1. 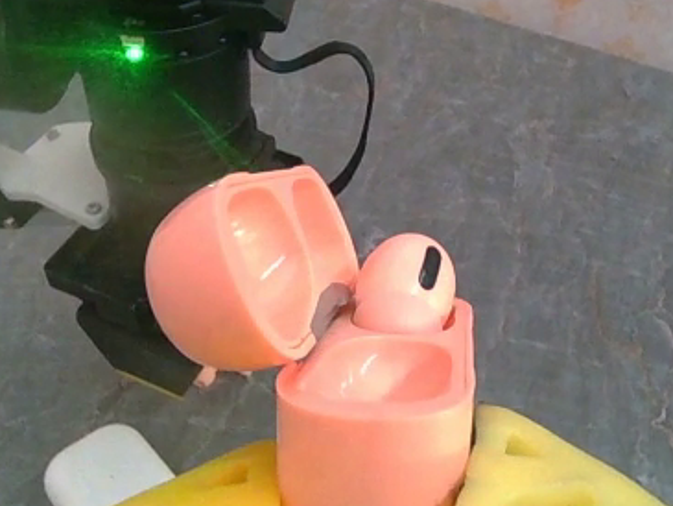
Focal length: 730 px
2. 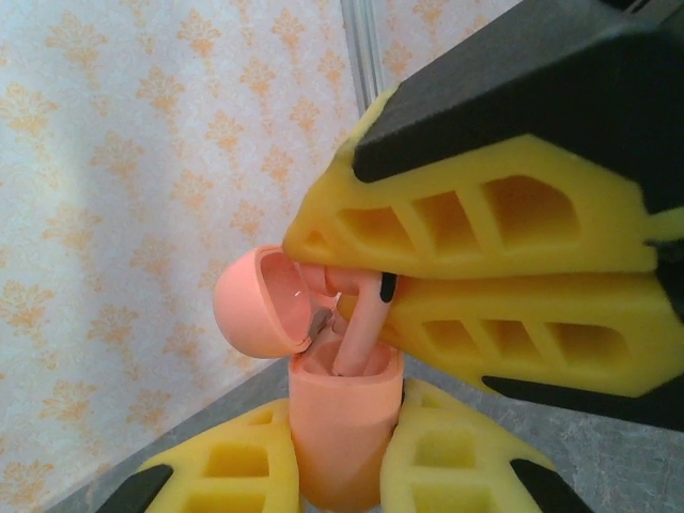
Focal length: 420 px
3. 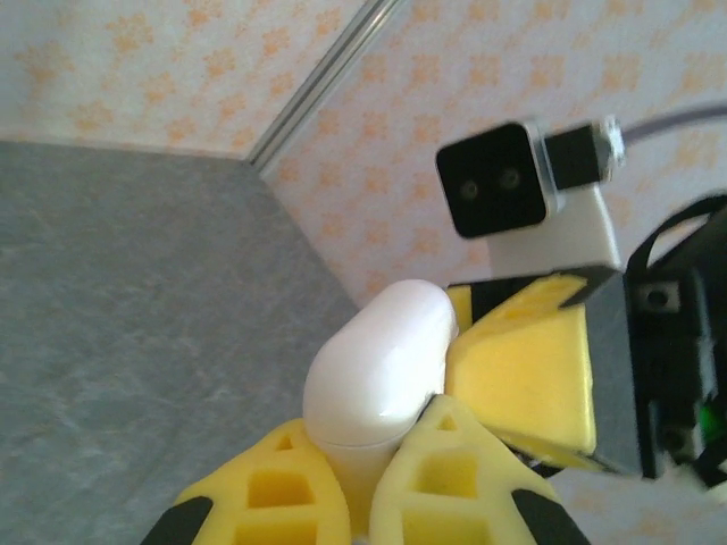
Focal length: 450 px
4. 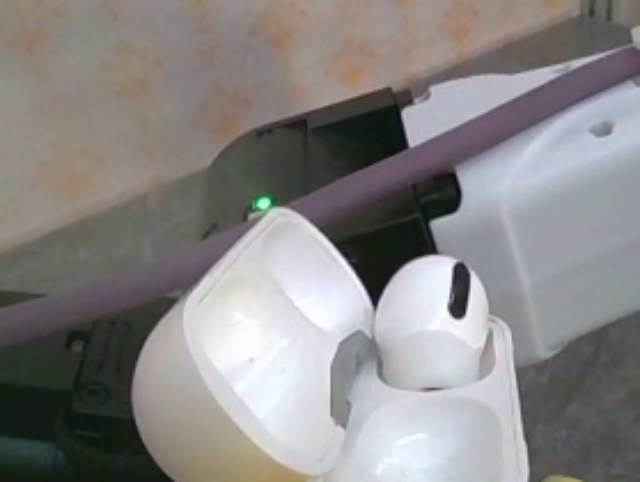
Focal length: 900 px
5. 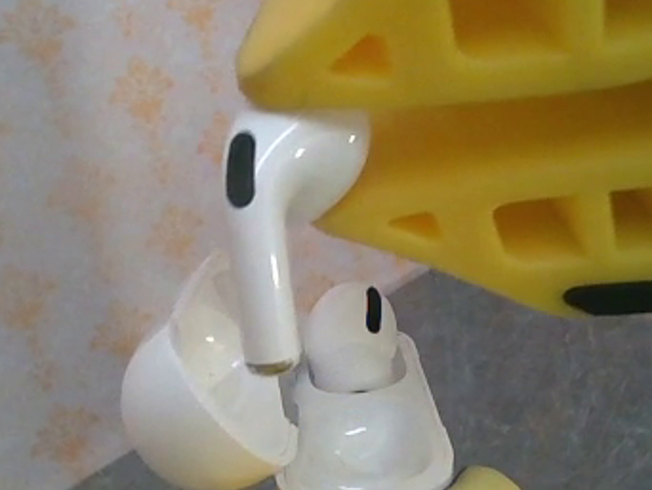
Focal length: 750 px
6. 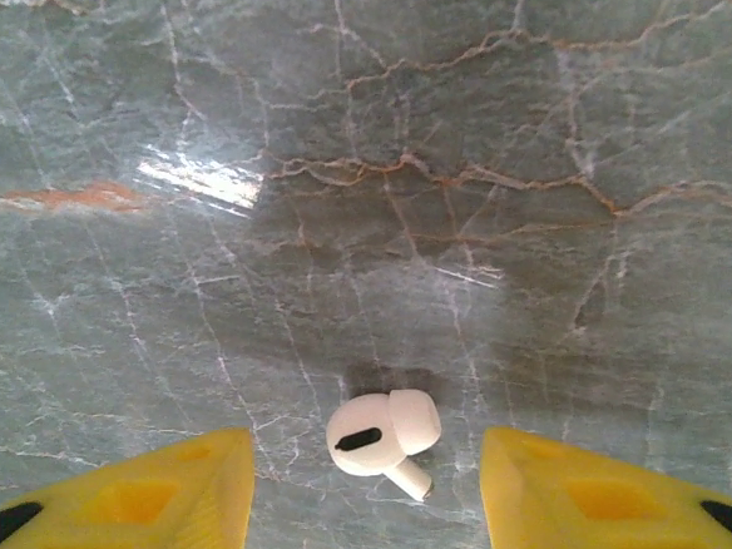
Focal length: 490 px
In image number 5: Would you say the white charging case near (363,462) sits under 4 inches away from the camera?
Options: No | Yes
Yes
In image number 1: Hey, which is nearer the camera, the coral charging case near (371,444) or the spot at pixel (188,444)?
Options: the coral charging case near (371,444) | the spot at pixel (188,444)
the coral charging case near (371,444)
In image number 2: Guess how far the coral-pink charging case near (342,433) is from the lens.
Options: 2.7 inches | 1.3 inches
2.7 inches
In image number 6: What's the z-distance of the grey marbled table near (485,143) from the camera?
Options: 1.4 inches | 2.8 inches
2.8 inches
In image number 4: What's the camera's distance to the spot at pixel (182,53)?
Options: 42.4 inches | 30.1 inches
30.1 inches
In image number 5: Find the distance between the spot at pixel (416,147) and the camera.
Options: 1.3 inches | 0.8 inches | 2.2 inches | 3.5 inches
3.5 inches
